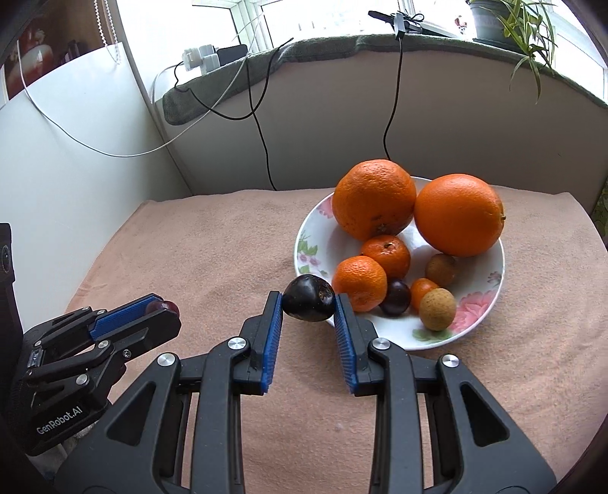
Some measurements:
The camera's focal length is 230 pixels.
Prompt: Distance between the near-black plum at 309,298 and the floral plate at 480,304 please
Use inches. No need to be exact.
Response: 5

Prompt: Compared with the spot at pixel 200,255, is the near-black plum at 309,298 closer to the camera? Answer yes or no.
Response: Yes.

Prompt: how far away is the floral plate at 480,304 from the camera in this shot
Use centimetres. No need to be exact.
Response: 12

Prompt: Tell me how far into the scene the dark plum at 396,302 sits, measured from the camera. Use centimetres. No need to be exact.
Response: 15

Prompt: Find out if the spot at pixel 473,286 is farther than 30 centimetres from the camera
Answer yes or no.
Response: No.

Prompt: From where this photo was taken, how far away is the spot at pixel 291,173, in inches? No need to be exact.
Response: 18

